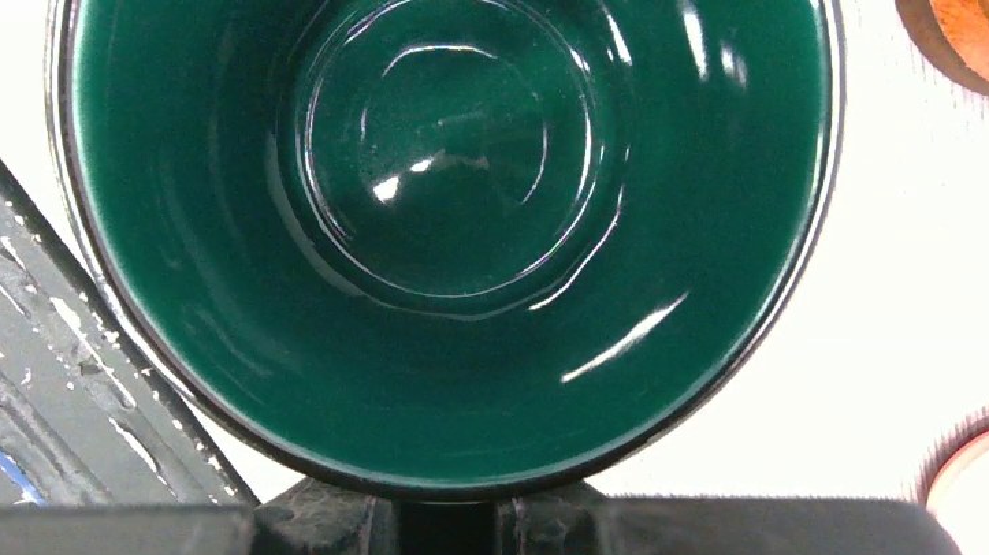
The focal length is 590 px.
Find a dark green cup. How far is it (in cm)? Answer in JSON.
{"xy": [449, 211], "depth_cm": 14.7}
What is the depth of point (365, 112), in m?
0.14
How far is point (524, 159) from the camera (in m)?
0.14
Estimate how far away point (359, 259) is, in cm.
14.7
